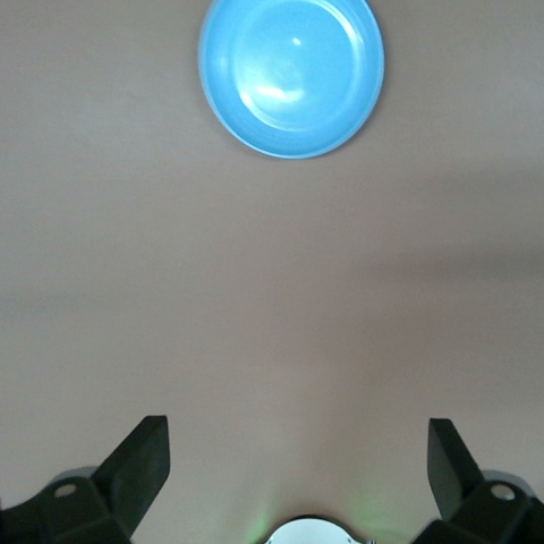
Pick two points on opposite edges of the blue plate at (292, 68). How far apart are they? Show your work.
True size ≈ 19.8 cm
Opposite edges: (202, 79), (382, 79)
Size in pixels = 382 − 202 = 180 px
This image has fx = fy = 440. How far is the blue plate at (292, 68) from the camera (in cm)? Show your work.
Depth = focal length × true size / size in pixels = 440 × 19.8 / 180 = 48.4 cm
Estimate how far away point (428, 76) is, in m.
0.50
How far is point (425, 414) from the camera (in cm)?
63.1
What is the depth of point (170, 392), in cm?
62.8
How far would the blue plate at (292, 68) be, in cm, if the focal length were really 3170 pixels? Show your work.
Depth = focal length × true size / size in pixels = 3170 × 19.8 / 180 = 348.7 cm
